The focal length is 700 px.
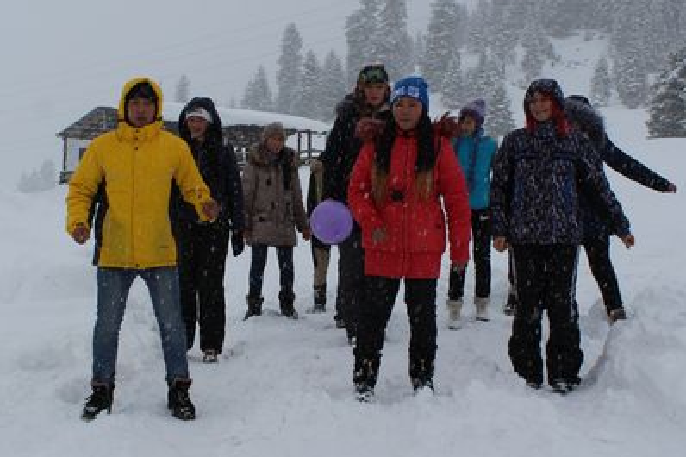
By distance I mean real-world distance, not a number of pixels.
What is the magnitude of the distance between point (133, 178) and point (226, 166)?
1.51 meters

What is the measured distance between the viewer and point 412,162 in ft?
15.9

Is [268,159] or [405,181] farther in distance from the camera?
[268,159]

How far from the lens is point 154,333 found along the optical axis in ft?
21.3

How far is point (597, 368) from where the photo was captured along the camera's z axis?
203 inches

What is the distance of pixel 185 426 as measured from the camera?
4525mm

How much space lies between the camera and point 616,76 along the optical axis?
251 ft

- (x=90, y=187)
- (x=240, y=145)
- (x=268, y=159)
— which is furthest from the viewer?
(x=240, y=145)

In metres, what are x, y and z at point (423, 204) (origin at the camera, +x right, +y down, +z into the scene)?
(0.54, -0.17, 4.81)

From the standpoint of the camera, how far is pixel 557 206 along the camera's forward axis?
5.02 metres

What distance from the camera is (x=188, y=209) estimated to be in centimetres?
584

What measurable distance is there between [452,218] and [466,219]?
0.09 m

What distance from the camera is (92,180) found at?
15.1 ft

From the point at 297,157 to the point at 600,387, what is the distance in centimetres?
420

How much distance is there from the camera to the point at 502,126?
6012 cm

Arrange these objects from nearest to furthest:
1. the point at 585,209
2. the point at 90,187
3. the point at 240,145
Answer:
the point at 90,187, the point at 585,209, the point at 240,145

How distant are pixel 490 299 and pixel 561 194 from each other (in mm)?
3379

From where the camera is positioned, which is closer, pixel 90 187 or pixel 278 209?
pixel 90 187

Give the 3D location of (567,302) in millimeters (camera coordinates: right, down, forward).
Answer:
(1587, 524, 5042)

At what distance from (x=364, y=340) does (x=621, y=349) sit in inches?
72.2

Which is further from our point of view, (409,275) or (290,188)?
(290,188)

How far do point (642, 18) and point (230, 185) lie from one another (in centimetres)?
8094

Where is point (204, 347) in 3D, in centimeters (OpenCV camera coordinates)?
(-121, 103, 605)
